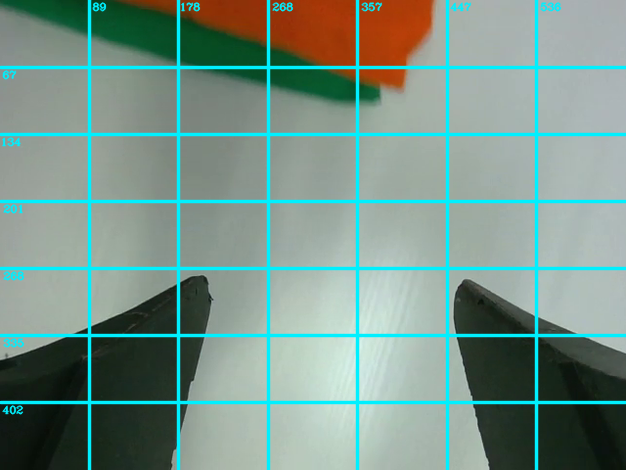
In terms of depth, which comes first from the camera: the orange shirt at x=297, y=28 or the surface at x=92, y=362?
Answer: the surface at x=92, y=362
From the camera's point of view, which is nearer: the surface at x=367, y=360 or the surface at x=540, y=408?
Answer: the surface at x=540, y=408
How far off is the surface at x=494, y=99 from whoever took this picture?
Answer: 32.3 centimetres
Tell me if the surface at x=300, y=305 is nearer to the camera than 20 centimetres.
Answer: no
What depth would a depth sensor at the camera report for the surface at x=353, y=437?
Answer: 33.1 centimetres
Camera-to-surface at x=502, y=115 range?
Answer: 32.6 centimetres
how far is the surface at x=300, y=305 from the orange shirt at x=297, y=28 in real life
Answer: 19.0 centimetres
